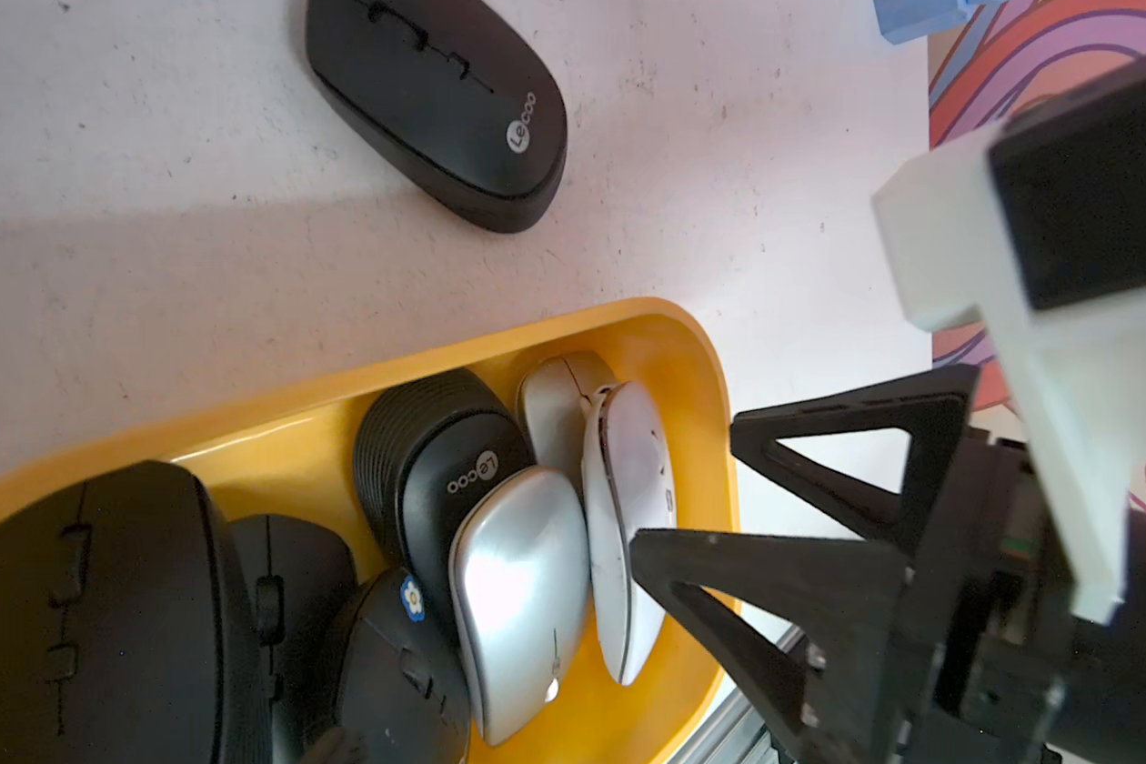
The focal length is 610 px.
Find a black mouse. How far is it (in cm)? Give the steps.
Position in the image: (441, 85)
Opposite edges: (378, 150), (498, 16)
Apparent span = sqrt((498 - 378)**2 + (150 - 16)**2) = 180 px
Physical span ~ 5.9 cm
Depth = focal length * physical span / apparent span = 610 * 5.9 / 180 = 20.0 cm
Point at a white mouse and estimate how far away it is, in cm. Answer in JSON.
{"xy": [628, 472], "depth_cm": 22.5}
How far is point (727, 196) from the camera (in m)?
0.339
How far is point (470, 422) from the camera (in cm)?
20.5
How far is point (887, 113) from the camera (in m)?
0.470
